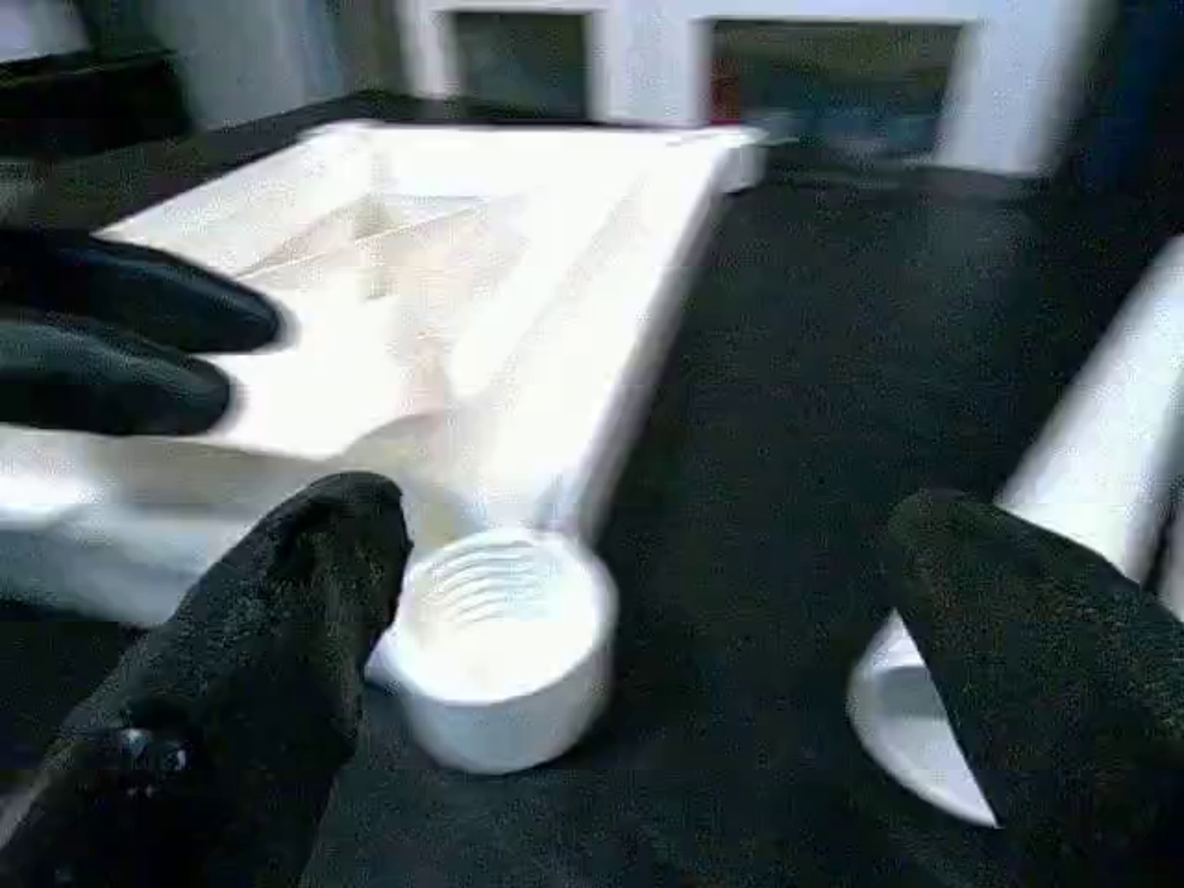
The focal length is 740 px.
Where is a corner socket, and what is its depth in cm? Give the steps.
Position in the image: (498, 637)
Opposite edges: (451, 765), (553, 533)
Span in the image = sqrt((553 - 451)^2 + (765 - 533)^2) = 253 px
True span ≈ 7.7 cm
Distance = focal length * true span / span in the image = 740 * 7.7 / 253 = 22.5 cm
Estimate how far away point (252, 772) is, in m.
0.064
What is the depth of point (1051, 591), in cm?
6.9
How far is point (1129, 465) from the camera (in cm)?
26.3
